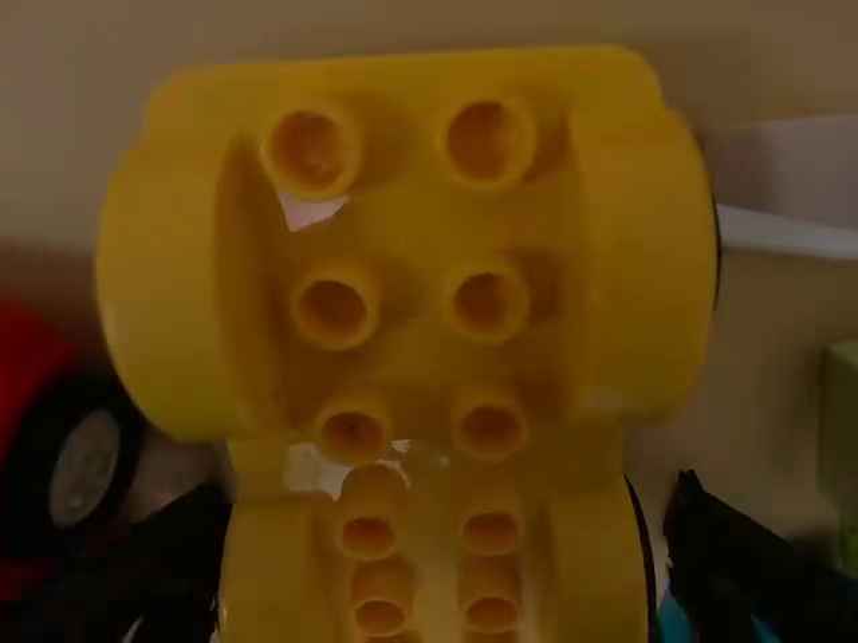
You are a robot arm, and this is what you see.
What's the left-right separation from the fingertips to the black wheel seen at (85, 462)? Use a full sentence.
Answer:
I need to move sideways to line up with the black wheel seen at (85, 462), and the move is 0.054 metres to the left.
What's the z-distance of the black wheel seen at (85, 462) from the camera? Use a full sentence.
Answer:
From the lens, the black wheel seen at (85, 462) is about 0.079 metres away.
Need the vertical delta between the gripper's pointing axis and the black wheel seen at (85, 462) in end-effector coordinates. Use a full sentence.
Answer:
According to the wrist camera, the black wheel seen at (85, 462) sits relative to the claw's center line at 0.019 metres up.
